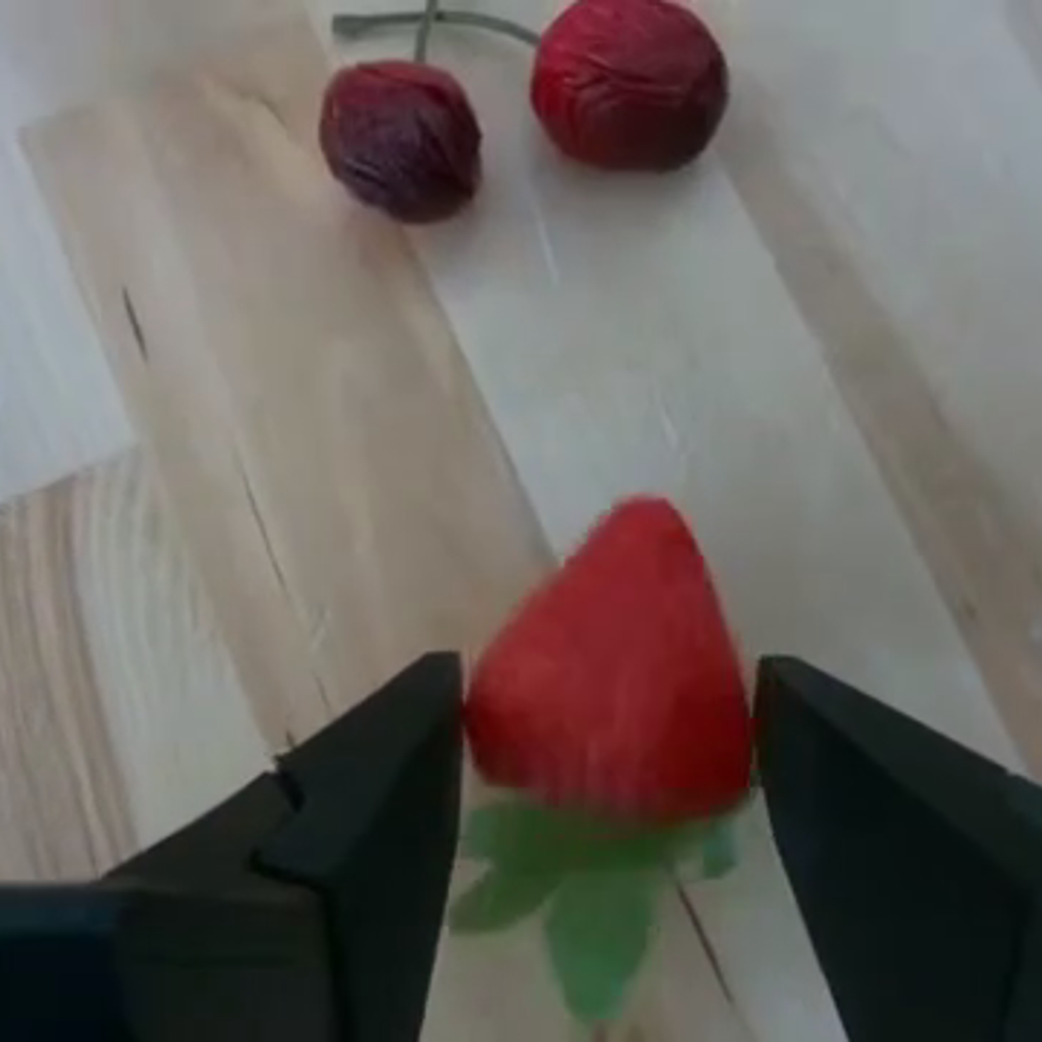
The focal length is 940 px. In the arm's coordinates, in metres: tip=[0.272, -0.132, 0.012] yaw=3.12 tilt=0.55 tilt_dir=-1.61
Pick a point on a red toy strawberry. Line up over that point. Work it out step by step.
Red toy strawberry: at (612, 690)
Going straight down, the gripper lands at: (612, 693)
Error right in the image ≈ -0.001 m
Error up in the image ≈ 0.000 m
Image right, in the arm's axes = (cos(yaw), sin(yaw)) = (cos(3.12), sin(3.12)) = (-1.000, 0.022)
Image up, in the arm's axes = (-sin(yaw), cos(yaw)) = (-0.022, -1.000)
Move = error right · image right + error up · image up = -0.001 · (-1.000, 0.022) + 0.000 · (-0.022, -1.000) = (0.001, 0.000) m
Target = tip + move = (0.272, -0.132) + (0.001, 0.000) = (0.273, -0.132) m
Distance to move = √(0.001² + 0.000²) = 0.001 m
Lined up already (within 0.02 m)? 0.001 < 0.02, so yes
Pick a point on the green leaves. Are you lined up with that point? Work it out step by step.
Green leaves: at (591, 898)
Going straight down, the gripper lands at: (612, 693)
Error right in the image ≈ -0.001 m
Error up in the image ≈ -0.025 m
Image right, in the arm's axes = (cos(yaw), sin(yaw)) = (cos(3.12), sin(3.12)) = (-1.000, 0.022)
Image up, in the arm's axes = (-sin(yaw), cos(yaw)) = (-0.022, -1.000)
Move = error right · image right + error up · image up = -0.001 · (-1.000, 0.022) + (-0.025) · (-0.022, -1.000) = (0.002, 0.025) m
Target = tip + move = (0.272, -0.132) + (0.002, 0.025) = (0.274, -0.107) m
Distance to move = √(0.002² + 0.025²) = 0.025 m
Lined up (within 0.02 m)? 0.025 ≥ 0.02, so no
